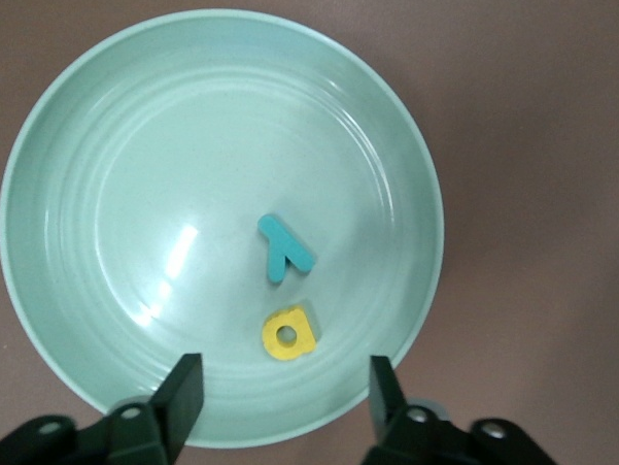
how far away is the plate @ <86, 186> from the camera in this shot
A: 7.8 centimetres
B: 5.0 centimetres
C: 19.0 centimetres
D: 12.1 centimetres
C: 19.0 centimetres
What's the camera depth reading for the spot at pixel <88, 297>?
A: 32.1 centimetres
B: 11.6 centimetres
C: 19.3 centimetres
C: 19.3 centimetres
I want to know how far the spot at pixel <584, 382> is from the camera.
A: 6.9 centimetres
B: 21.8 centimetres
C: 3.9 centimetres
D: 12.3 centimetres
B: 21.8 centimetres
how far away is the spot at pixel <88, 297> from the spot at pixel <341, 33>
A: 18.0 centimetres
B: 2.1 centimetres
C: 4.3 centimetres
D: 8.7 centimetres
A: 18.0 centimetres
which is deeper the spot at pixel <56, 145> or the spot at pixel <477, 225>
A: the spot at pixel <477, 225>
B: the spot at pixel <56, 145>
A: the spot at pixel <477, 225>
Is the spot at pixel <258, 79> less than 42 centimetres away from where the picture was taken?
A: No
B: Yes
B: Yes
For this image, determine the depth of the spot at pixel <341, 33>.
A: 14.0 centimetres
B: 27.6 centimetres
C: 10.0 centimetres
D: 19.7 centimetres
D: 19.7 centimetres
